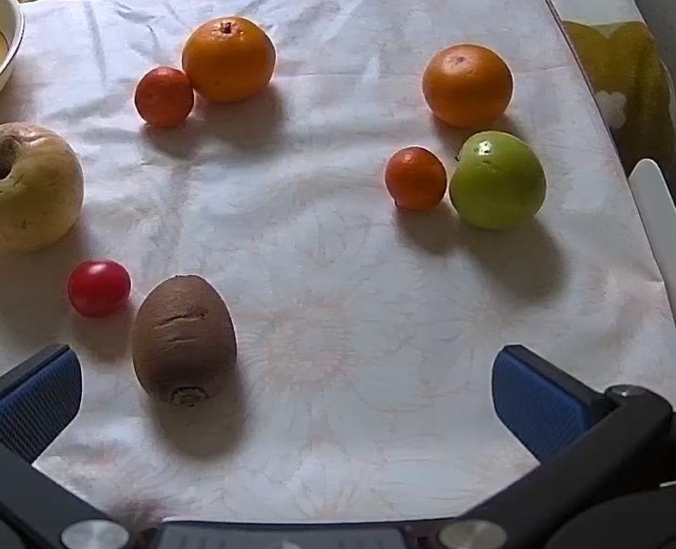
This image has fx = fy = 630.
**Measured from the camera, is point (x=467, y=33) farther than point (x=612, y=37)? Yes or no?**
No

**Measured from the camera, is point (x=3, y=424) farther than point (x=279, y=347)? Yes or no?**
No

**Measured from the camera, is point (x=487, y=117) farther than point (x=220, y=324)? Yes or no?**
Yes

**What's the range from the camera to point (x=125, y=190), in cm? Roughly is fine.**
37cm

**For the log: distance between point (x=125, y=190) and point (x=220, y=324), in cm? Roughly is fine.**
13cm

**how far is point (x=612, y=37) from point (x=3, y=424) in real life
Use cm. Roughly is fine.**
80cm

